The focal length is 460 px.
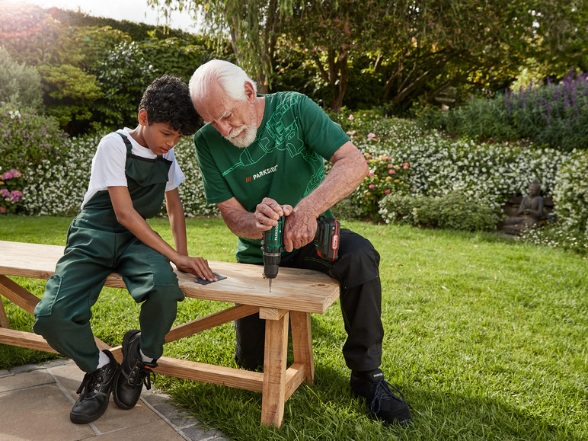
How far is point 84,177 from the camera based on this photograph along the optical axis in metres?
7.88

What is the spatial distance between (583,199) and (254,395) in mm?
5459

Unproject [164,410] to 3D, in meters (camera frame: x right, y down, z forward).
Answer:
(-0.63, 0.93, 2.24)

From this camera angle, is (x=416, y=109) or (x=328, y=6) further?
(x=416, y=109)

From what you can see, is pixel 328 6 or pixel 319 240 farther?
pixel 328 6

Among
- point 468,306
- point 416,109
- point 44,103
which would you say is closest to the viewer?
point 468,306

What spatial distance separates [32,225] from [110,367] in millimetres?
4998

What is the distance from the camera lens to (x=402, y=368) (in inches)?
104

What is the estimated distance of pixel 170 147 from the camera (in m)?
2.39

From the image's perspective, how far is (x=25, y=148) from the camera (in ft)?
24.1

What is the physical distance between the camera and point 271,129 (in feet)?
7.95

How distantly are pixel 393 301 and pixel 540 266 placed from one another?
2.09 metres

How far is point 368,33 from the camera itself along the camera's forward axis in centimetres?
1027

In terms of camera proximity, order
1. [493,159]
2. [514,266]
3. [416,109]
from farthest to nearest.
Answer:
[416,109] > [493,159] > [514,266]

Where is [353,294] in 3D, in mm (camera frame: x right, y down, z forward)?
(281, 348, 2145)

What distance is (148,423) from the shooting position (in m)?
2.11

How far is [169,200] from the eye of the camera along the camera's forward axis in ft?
8.74

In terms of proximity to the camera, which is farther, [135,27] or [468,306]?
[135,27]

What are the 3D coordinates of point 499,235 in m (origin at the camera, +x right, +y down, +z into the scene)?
(3.02, 0.22, 6.70)

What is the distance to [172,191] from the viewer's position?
2639mm

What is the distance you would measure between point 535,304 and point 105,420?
11.0 ft

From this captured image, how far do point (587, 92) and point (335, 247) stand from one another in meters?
8.82

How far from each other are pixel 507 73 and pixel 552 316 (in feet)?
41.1
